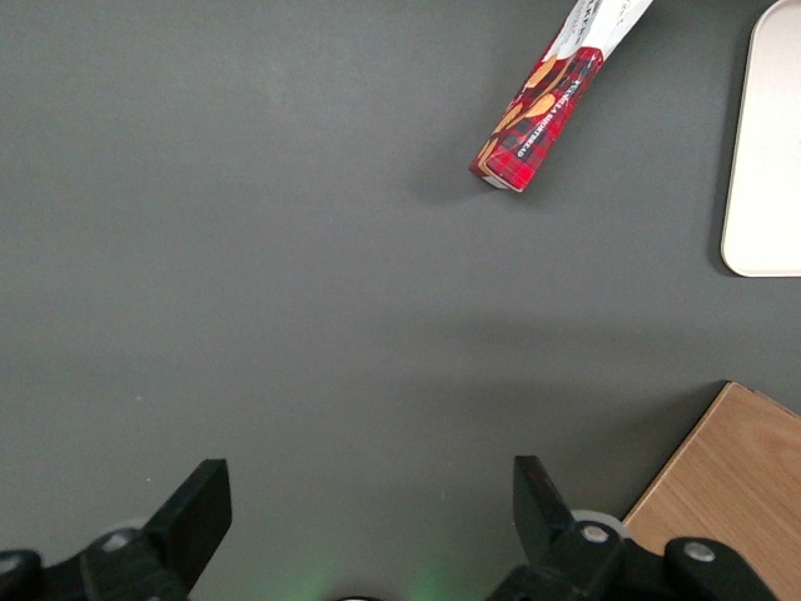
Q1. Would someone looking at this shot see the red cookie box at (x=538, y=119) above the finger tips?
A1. Yes.

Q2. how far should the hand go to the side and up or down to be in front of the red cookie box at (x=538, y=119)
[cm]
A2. The offset is 12.3 cm right and 16.4 cm up.

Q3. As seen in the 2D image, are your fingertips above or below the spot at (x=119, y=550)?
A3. In the 2D image, the fingertips are above the spot at (x=119, y=550).

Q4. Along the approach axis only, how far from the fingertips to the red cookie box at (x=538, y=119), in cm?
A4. 26.1 cm.

